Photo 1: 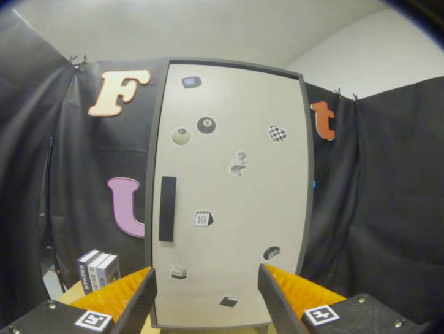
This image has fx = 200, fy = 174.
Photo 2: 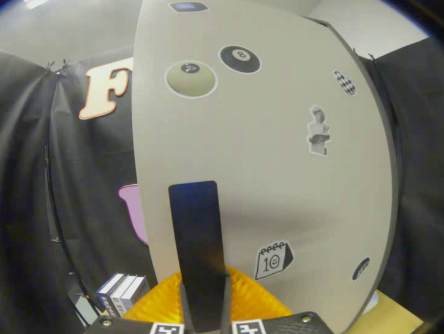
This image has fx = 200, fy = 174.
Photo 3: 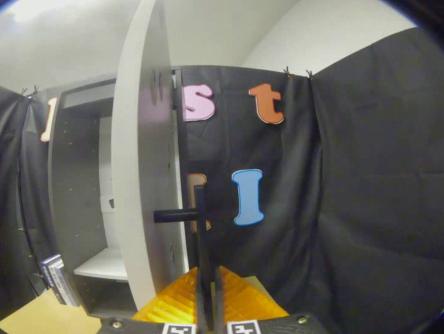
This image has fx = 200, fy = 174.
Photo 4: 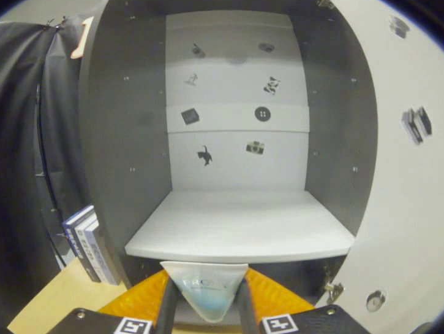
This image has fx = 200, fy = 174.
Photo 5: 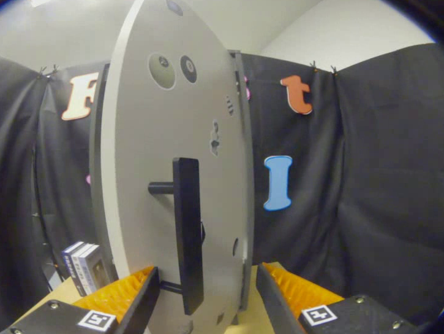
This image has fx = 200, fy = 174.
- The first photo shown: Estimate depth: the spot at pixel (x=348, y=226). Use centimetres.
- approx. 105.7 centimetres
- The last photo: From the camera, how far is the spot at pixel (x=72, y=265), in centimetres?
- approx. 51.7 centimetres
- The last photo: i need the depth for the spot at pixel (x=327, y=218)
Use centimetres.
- approx. 104.9 centimetres
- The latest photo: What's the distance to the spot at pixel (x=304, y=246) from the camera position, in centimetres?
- approx. 103.5 centimetres
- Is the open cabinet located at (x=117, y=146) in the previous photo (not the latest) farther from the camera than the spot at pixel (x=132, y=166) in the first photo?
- no
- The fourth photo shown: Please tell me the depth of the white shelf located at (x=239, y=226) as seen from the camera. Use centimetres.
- approx. 31.2 centimetres
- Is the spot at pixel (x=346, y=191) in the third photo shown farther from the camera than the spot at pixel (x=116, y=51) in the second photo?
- yes
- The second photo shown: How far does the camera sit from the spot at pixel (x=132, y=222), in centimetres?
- approx. 67.5 centimetres
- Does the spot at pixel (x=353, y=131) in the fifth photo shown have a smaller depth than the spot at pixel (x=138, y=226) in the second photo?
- no
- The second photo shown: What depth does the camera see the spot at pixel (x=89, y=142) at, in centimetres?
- approx. 68.6 centimetres
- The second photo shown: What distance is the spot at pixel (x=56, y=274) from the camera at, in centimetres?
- approx. 60.4 centimetres
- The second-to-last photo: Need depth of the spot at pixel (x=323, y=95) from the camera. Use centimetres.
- approx. 36.1 centimetres
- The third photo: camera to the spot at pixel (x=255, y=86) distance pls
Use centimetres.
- approx. 105.1 centimetres
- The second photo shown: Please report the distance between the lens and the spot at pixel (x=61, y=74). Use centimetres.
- approx. 69.0 centimetres
